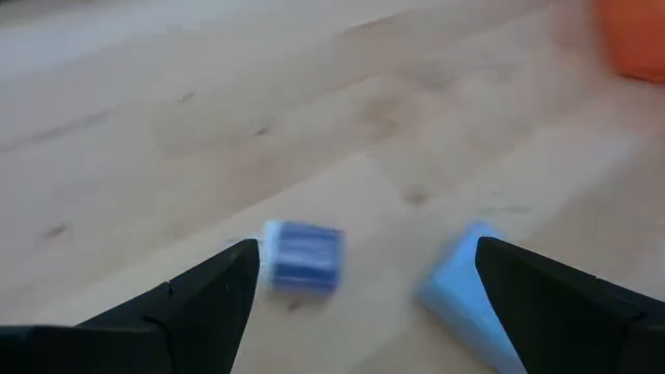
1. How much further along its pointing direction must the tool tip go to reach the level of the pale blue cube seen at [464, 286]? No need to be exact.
Roughly 3 cm.
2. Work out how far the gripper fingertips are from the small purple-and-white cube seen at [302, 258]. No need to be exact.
Roughly 4 cm.
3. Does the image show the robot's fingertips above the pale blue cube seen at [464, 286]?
Yes.
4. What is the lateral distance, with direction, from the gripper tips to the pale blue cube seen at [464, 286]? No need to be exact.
Right: 5 cm.
